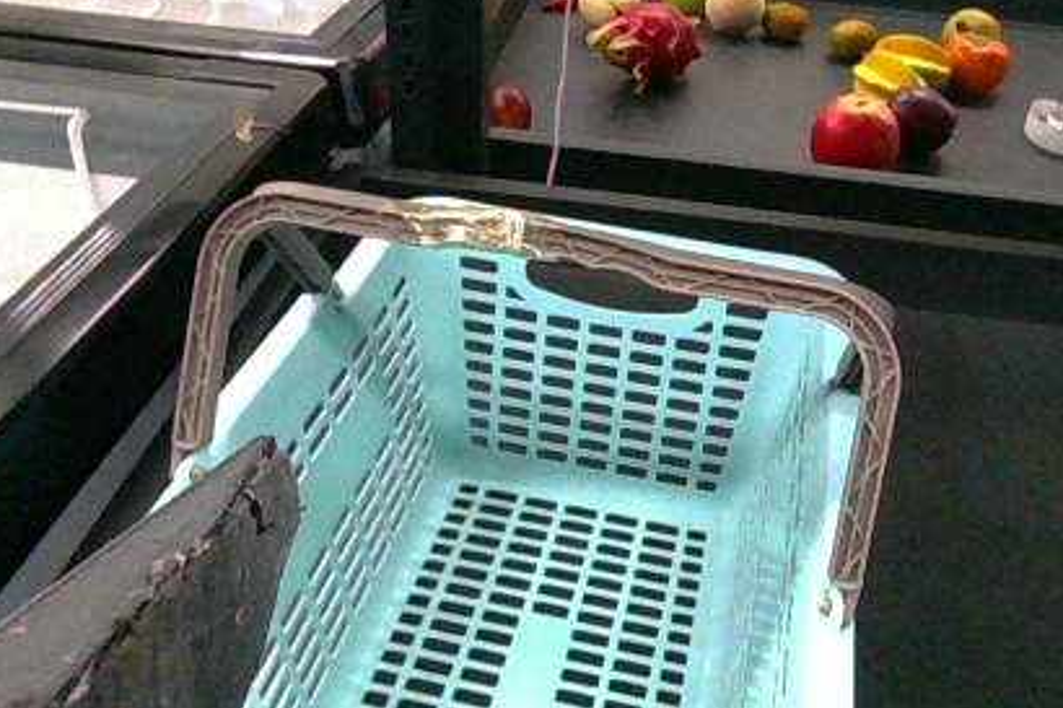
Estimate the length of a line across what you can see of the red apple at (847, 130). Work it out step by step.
Real size ~ 9.1 cm
Endpoints: (812, 130), (898, 130)
Size in pixels = 898 - 812 = 86 px
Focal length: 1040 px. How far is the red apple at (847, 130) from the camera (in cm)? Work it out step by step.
Distance = focal length * real size / size in pixels = 1040 * 9.1 / 86 = 110.0 cm
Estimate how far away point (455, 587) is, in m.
0.636
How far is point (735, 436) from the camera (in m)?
0.674
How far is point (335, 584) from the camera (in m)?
0.575
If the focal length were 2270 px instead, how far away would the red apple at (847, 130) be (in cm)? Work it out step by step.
Distance = focal length * real size / size in pixels = 2270 * 9.1 / 86 = 240.2 cm
